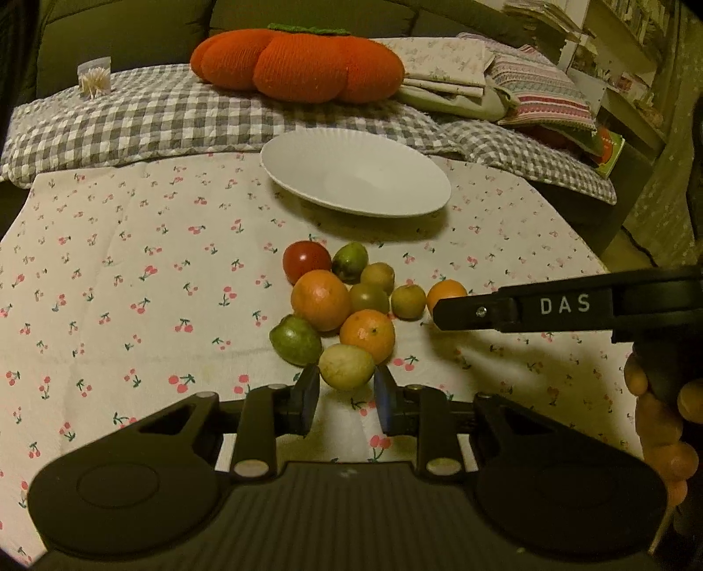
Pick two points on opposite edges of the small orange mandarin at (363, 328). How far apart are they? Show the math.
Real size ≈ 3.5 cm
Edge pixels: (346, 318), (394, 347)
Size in the image = √((394 − 346)² + (347 − 318)²) = 56 px
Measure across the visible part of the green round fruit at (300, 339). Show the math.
Real size ≈ 2.7 cm
Edge pixels: (281, 358), (313, 327)
Size in the image = √((313 − 281)² + (358 − 327)²) = 45 px
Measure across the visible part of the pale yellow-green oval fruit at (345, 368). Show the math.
Real size ≈ 2.2 cm
Edge pixels: (340, 391), (351, 346)
Size in the image = √((351 − 340)² + (391 − 346)²) = 46 px
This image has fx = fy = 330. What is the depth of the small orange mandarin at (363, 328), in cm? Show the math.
Distance from the camera = focal length × real size / size in the image = 330 × 3.5 / 56 = 20.6 cm
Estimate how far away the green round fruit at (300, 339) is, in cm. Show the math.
Distance from the camera = focal length × real size / size in the image = 330 × 2.7 / 45 = 19.8 cm
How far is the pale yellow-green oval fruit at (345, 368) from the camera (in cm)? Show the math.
Distance from the camera = focal length × real size / size in the image = 330 × 2.2 / 46 = 15.8 cm
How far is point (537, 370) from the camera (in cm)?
23.3
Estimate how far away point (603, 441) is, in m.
0.19
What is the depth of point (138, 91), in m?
0.37
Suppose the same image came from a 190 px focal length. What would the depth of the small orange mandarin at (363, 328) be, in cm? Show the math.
Distance from the camera = focal length × real size / size in the image = 190 × 3.5 / 56 = 11.9 cm
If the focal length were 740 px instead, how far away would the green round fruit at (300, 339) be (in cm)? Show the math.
Distance from the camera = focal length × real size / size in the image = 740 × 2.7 / 45 = 44.4 cm
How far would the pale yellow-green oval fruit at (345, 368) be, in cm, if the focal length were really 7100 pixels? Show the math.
Distance from the camera = focal length × real size / size in the image = 7100 × 2.2 / 46 = 339.6 cm
